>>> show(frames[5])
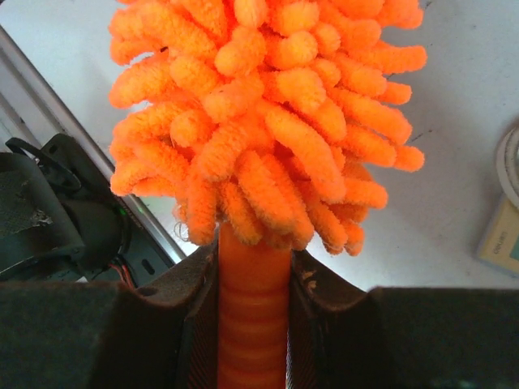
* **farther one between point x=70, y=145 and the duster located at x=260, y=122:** Point x=70, y=145.
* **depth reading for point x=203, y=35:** 3.1 in.
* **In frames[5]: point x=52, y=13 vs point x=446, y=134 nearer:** Point x=446, y=134.
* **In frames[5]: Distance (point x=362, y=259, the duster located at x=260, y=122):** 8.3 in.
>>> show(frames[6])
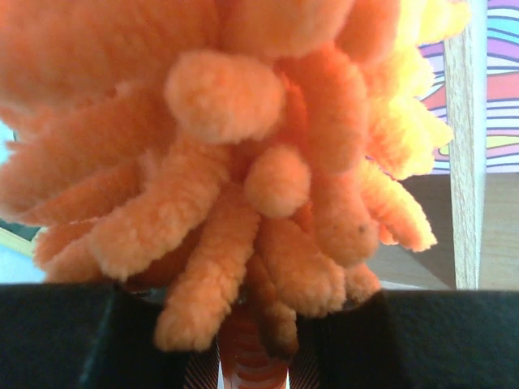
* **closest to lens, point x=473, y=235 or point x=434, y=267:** Point x=473, y=235.
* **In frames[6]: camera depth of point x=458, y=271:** 7.5 in.
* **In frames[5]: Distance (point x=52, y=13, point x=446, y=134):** 15.1 in.
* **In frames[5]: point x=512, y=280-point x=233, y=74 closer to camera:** Point x=233, y=74.
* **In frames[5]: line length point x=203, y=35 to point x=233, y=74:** 0.5 in.
